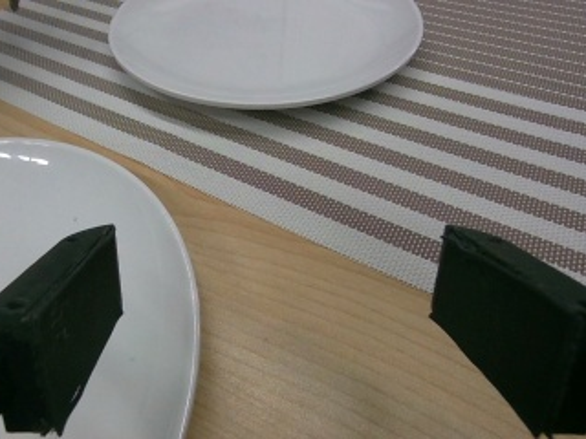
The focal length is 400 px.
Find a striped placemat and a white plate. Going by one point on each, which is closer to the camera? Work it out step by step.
Striped placemat: pixel (482, 145), depth ≈ 20.2 cm
White plate: pixel (237, 53), depth ≈ 26.0 cm
Comparison: 20.2 < 26.0
Closer: striped placemat
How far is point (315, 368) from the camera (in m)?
0.137
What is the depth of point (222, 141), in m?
0.212
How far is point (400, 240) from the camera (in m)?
0.168
